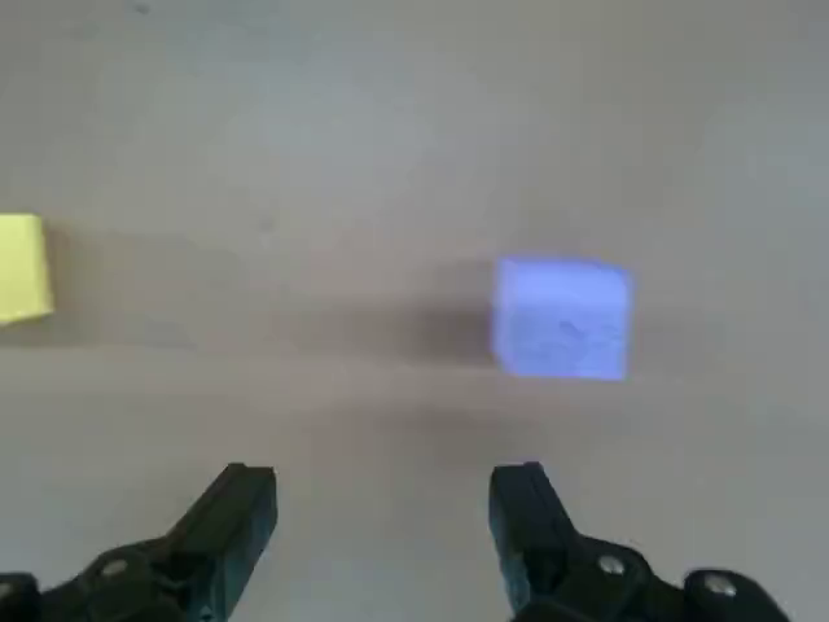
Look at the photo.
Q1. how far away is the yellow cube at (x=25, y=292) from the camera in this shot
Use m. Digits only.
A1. 0.288

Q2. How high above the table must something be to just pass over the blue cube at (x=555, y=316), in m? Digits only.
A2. 0.060

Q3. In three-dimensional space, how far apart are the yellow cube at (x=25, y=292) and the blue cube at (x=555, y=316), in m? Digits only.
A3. 0.299

